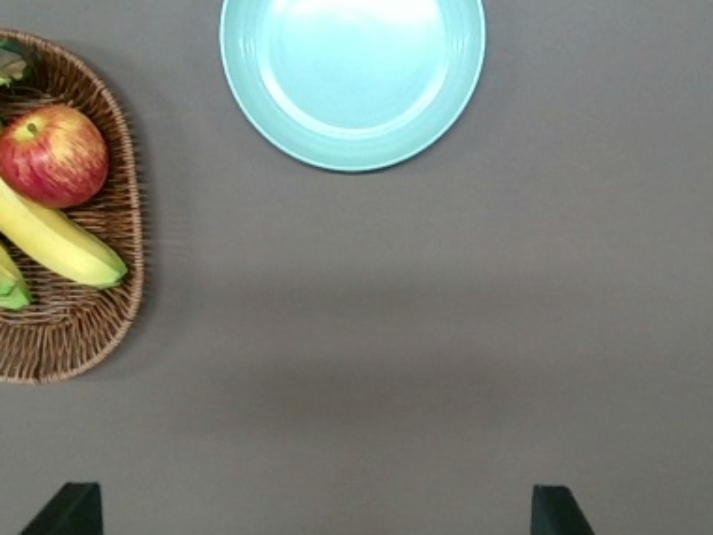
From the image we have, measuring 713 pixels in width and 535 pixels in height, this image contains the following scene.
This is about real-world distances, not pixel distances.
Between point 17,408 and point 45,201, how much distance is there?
21.2 centimetres

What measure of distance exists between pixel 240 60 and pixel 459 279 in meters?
0.244

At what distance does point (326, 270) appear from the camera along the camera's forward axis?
0.595 metres

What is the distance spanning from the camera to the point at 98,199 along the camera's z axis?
575mm

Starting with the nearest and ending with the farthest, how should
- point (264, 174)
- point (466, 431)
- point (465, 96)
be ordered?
point (465, 96) → point (264, 174) → point (466, 431)

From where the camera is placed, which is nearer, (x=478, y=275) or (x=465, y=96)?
(x=465, y=96)

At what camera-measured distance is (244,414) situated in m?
0.627

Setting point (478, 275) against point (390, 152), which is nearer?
point (390, 152)

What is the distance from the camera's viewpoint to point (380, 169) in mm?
574

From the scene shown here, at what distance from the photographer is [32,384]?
591 millimetres

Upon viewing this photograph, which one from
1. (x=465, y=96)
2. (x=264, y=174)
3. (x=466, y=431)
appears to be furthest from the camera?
(x=466, y=431)

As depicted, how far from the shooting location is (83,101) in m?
0.555

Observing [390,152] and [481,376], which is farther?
[481,376]

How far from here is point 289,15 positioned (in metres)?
0.543

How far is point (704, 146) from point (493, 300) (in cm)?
20.5

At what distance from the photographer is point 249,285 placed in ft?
1.970

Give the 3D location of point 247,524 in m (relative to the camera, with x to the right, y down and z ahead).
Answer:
(-0.095, 0.225, 0.651)

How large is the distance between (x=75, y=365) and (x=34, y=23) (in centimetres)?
27.3

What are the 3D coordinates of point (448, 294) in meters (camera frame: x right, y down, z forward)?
(0.075, 0.022, 0.596)

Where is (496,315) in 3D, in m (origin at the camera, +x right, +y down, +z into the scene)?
(0.115, 0.039, 0.598)

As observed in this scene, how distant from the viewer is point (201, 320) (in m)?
0.609

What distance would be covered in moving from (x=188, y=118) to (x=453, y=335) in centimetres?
27.8

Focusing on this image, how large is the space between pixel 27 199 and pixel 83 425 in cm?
21.2
